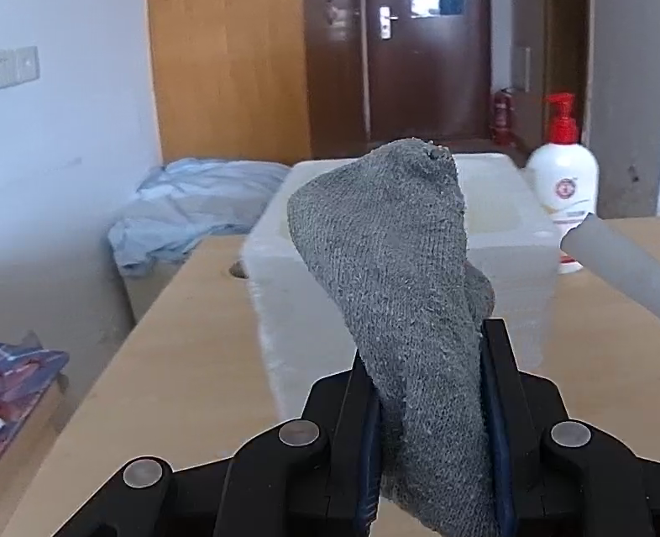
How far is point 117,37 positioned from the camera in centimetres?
147.2

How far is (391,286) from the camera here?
106mm

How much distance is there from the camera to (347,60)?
281.7 cm

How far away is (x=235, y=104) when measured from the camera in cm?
176.2

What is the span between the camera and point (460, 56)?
382.1 centimetres

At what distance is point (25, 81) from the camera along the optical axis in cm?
107.3

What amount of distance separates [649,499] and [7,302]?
130.0cm

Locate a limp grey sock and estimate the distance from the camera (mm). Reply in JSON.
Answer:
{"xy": [404, 289], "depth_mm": 105}

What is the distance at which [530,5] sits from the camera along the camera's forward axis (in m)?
3.011

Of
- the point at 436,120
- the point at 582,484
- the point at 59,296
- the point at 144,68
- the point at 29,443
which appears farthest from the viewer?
the point at 436,120

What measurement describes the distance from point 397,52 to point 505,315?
4025mm

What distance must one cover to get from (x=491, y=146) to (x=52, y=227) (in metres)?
3.349

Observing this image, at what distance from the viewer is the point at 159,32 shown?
1667 millimetres

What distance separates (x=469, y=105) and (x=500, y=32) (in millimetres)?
669

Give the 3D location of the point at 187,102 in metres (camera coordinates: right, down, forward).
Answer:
(-0.538, -0.580, 1.776)

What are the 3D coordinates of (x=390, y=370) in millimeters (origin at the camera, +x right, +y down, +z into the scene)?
(11, 19, 96)

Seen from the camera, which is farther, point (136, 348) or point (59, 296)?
point (59, 296)

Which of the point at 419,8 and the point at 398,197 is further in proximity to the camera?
the point at 419,8
